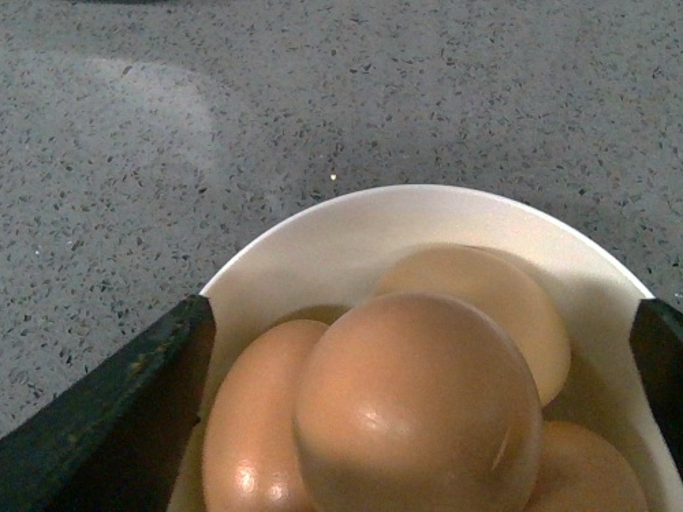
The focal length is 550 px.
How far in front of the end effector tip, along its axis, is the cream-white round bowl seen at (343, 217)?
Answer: 41mm
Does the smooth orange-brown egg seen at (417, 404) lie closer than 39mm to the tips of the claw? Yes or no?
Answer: yes
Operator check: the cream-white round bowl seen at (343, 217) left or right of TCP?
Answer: left
